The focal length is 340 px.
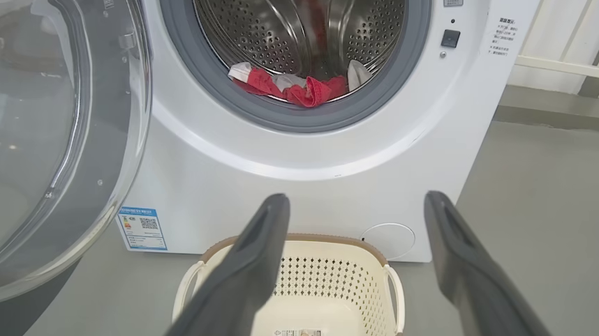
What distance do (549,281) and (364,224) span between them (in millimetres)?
472

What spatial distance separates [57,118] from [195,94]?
19.2 cm

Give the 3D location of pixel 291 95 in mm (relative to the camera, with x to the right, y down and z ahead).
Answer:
(-11, -123, 592)

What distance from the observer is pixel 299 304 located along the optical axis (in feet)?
2.09

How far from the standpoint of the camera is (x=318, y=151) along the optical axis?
0.56 metres

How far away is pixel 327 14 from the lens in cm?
77.7

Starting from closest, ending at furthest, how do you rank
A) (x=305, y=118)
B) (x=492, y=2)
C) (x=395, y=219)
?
(x=492, y=2), (x=305, y=118), (x=395, y=219)

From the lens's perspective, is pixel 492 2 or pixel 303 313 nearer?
pixel 492 2

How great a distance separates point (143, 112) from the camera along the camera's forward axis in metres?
0.35

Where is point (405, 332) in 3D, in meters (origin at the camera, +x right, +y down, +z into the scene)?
(0.194, 0.302, 0.594)

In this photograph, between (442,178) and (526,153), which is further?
(526,153)

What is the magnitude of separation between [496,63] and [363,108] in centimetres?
19.7

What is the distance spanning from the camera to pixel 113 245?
2.468ft

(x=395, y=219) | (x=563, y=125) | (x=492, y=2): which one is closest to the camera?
(x=492, y=2)

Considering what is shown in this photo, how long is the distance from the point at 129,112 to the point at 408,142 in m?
0.37

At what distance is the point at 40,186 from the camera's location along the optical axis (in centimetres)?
34.4

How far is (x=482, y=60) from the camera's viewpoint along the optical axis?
43.3 cm

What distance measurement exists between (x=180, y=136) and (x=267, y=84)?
0.16 m

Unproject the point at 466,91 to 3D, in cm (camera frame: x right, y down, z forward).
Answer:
(24.0, -11.1, 46.0)

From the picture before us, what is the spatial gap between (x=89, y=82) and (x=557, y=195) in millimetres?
1165

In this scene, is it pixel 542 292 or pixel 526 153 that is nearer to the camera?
pixel 542 292

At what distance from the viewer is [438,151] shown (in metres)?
0.52

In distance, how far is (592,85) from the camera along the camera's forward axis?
1.48 meters
